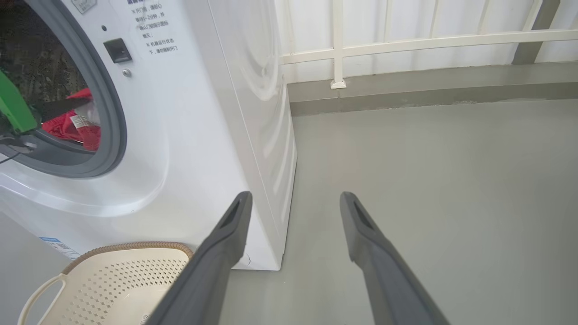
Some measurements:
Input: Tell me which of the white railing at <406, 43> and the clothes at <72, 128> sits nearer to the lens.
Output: the clothes
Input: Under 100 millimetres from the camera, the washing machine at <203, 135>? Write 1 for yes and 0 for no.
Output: 0
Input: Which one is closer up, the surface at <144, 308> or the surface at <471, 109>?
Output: the surface at <144, 308>
